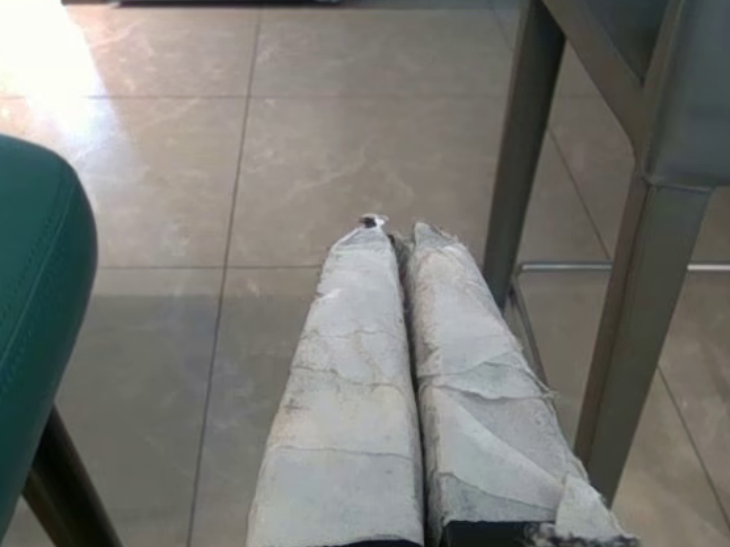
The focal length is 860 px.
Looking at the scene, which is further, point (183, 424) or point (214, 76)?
point (214, 76)

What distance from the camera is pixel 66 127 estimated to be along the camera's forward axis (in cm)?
174.0

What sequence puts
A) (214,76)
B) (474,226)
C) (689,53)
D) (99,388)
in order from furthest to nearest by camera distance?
1. (214,76)
2. (474,226)
3. (99,388)
4. (689,53)

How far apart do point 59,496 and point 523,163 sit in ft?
2.221

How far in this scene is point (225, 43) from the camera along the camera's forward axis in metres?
2.089

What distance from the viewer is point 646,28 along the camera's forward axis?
0.641 meters

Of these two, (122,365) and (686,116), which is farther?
(122,365)

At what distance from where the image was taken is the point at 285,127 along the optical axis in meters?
1.763

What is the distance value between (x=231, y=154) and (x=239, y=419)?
709 mm

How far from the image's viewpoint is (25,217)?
1.152 ft

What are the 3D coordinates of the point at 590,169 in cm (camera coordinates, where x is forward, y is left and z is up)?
(165.9, -42.7, 19.7)

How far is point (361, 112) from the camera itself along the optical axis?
1825 mm

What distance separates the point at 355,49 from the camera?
2.087 meters

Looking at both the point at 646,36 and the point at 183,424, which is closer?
the point at 646,36

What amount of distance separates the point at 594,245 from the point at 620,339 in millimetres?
877

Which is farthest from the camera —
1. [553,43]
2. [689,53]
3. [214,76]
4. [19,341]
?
[214,76]

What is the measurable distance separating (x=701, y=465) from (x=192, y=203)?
3.043 feet

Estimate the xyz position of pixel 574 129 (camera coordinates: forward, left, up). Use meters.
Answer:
(1.779, -0.426, 0.295)

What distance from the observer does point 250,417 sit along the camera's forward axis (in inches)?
43.93

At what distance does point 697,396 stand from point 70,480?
94.1cm

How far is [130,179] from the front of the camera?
1586mm

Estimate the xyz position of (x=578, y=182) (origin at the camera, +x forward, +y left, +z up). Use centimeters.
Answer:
(161.7, -39.5, 16.8)

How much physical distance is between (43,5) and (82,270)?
216.5cm
